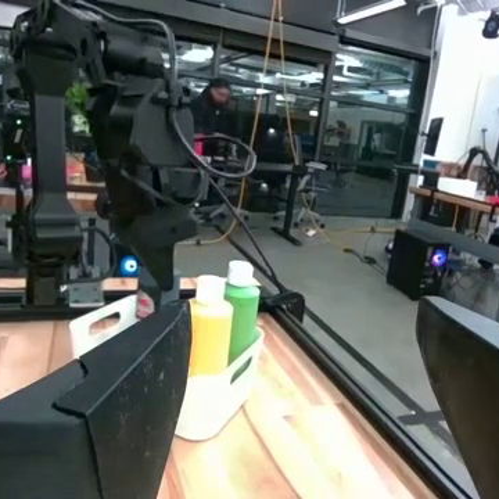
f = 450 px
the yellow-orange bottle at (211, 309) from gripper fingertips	33.6 cm.
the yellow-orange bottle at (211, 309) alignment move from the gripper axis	Left: 7.1 cm, then down: 15.2 cm.
